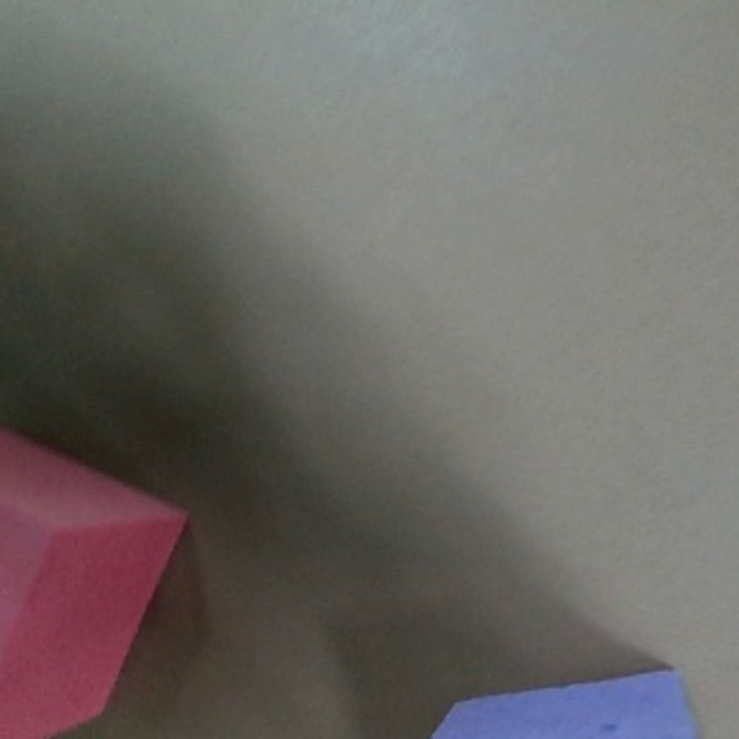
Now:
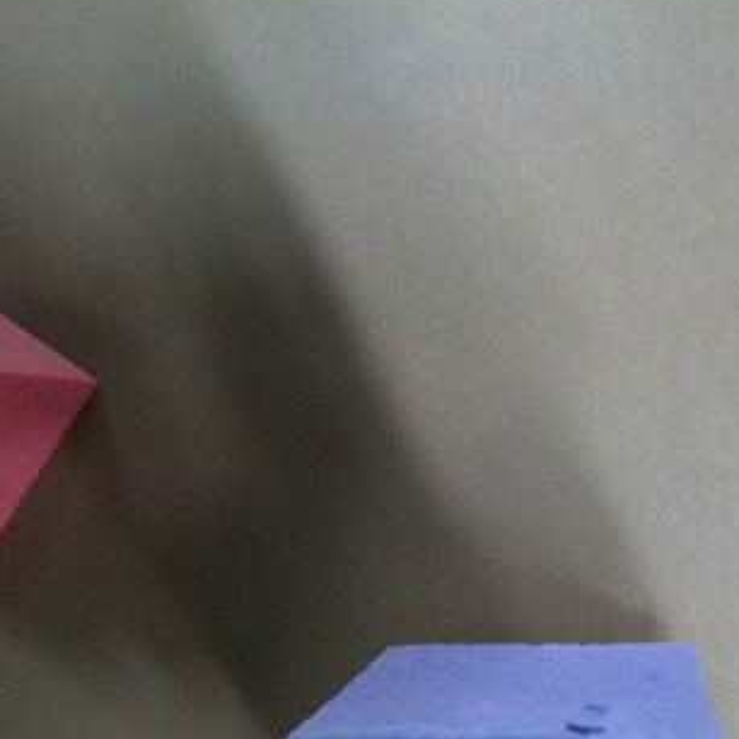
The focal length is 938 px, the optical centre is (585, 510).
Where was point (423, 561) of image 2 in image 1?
[467, 611]
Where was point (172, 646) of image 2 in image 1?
[279, 713]
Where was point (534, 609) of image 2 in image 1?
[561, 633]
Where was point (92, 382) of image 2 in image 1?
[185, 516]
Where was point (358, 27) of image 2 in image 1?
[345, 206]
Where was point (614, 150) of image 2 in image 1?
[560, 265]
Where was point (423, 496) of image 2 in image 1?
[458, 559]
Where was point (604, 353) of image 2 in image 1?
[580, 423]
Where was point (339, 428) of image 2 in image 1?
[382, 518]
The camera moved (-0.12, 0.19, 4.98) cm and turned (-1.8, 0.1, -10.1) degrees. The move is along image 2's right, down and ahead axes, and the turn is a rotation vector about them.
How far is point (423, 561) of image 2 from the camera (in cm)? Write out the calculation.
Match in image 1: (467, 611)
Lens distortion: small
Corrected for the turn = (467, 611) rotated by (1.8, -0.1, 10.1) degrees = (452, 559)
Shift in x = 452 − 423 = 29 px
Pixels from centre = 452 − 585 = -133 px
Depth = (focal length × move right − pixels from centre × move ahead) / shift = (938 × (-0.12) − (-133) × 4.98) / 29 = (-112.56 − (-662.34)) / 29 = 549.78 / 29 = 19.0 cm
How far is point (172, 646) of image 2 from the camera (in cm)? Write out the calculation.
Match in image 1: (279, 713)
Lens distortion: small
Corrected for the turn = (279, 713) rotated by (1.8, -0.1, 10.1) degrees = (251, 626)
Shift in x = 251 − 172 = 79 px
Pixels from centre = 251 − 585 = -334 px
Depth = (focal length × move right − pixels from centre × move ahead) / shift = (938 × (-0.12) − (-334) × 4.98) / 79 = (-112.56 − (-1663.32)) / 79 = 1550.76 / 79 = 19.6 cm
